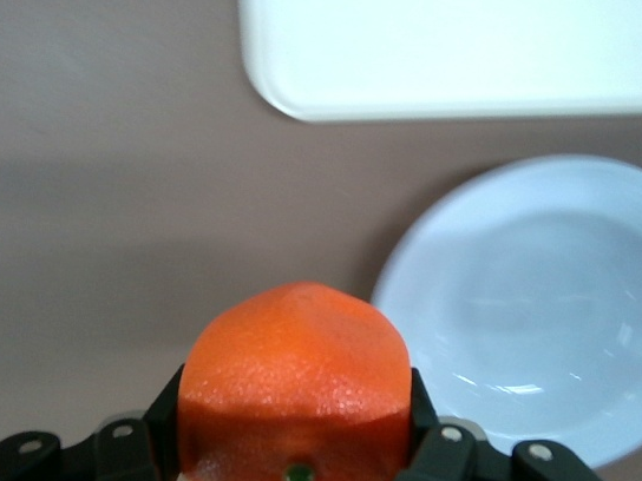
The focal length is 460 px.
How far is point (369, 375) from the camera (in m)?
0.126
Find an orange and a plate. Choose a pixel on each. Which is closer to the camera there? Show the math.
Orange: at (294, 395), depth ~ 12.0 cm
Plate: at (541, 294), depth ~ 29.8 cm
Comparison: 12.0 < 29.8
Answer: orange
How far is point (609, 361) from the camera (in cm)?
30.9
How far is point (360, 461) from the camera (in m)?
0.122
